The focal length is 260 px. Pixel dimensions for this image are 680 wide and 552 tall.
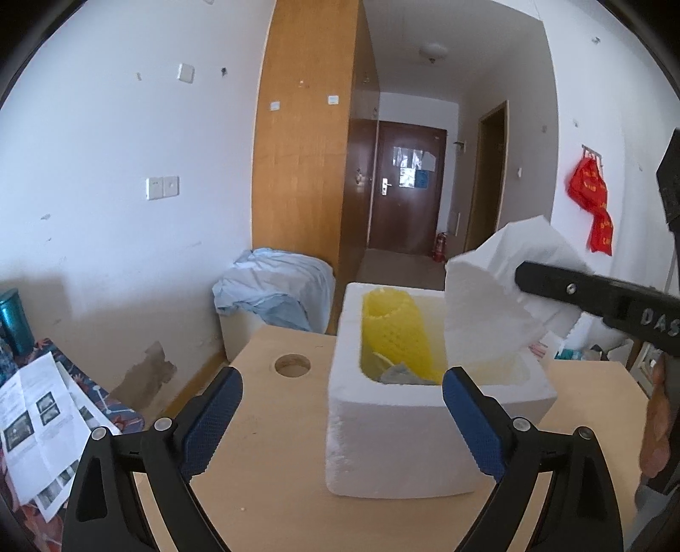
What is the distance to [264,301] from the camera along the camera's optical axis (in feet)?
3.861

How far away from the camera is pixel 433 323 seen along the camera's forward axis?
0.939ft

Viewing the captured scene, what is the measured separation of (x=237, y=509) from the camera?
178mm

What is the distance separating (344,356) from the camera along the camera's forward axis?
179 mm

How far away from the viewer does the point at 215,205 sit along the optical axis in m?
1.160

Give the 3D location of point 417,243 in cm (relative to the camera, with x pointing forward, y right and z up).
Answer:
(386.8, 117.5, 80.4)

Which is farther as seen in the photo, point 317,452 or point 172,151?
point 172,151

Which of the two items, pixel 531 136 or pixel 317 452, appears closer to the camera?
pixel 317 452

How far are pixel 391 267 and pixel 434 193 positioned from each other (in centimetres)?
141.1

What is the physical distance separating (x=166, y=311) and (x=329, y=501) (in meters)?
1.044

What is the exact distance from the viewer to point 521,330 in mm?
167

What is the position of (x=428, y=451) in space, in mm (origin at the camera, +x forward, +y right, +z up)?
(159, 63, -113)

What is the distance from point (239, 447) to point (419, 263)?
3.547 m

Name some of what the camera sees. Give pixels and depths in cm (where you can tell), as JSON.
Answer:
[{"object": "yellow foam net", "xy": [395, 335]}, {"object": "tabletop", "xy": [271, 434], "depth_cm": 27.7}, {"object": "white foam box", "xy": [381, 421], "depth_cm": 14.6}]

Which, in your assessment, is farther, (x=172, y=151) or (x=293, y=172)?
(x=293, y=172)

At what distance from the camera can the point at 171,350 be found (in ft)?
3.223

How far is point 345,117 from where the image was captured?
1227 millimetres

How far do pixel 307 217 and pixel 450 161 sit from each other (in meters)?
2.944
